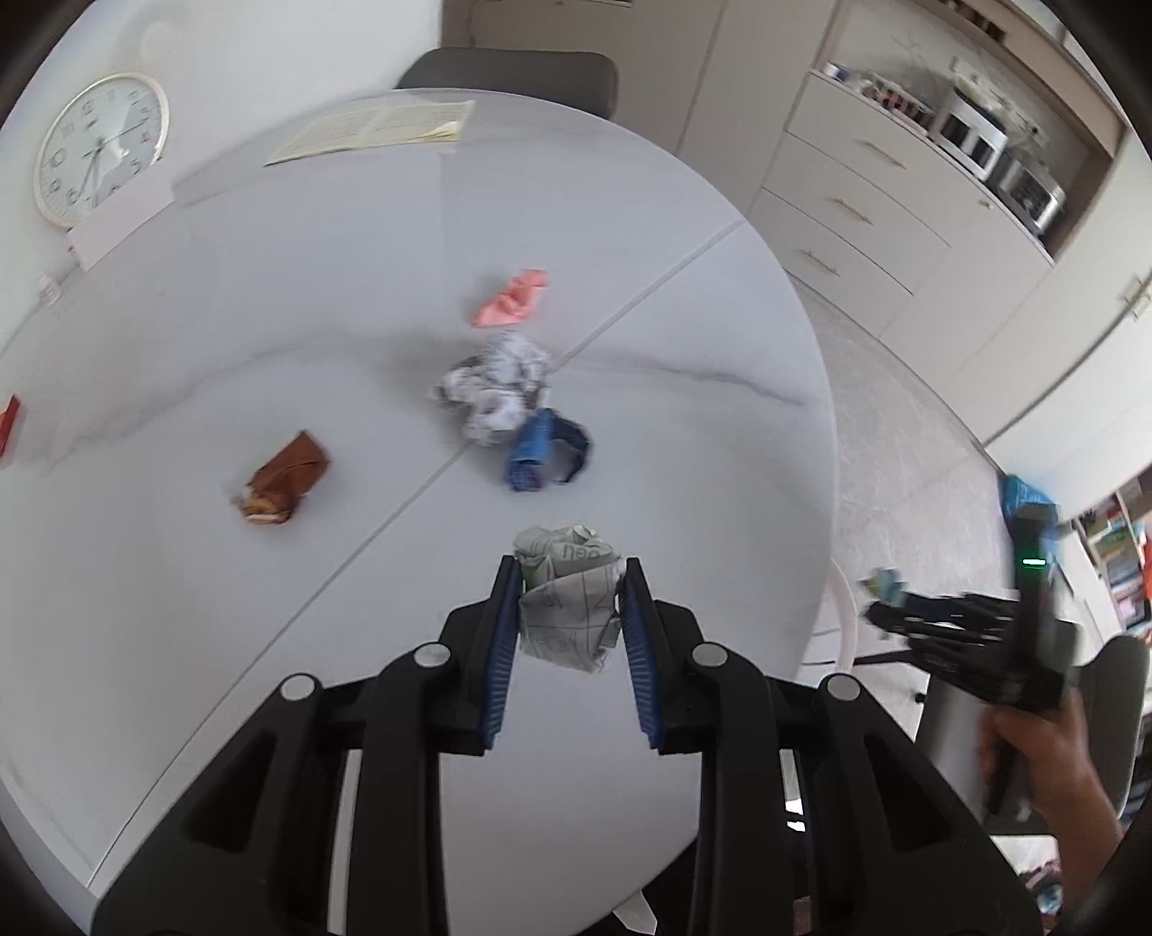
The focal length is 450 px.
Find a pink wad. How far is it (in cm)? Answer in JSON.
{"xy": [511, 299], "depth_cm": 29.4}
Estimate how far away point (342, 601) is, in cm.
20.8
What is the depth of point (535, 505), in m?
0.250
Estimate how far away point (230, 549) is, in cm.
20.7
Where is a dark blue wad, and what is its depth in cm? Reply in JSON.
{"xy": [543, 456], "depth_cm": 23.3}
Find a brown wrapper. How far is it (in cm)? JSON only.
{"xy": [281, 478], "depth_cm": 21.5}
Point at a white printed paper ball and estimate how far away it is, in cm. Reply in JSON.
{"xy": [492, 389], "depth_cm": 23.0}
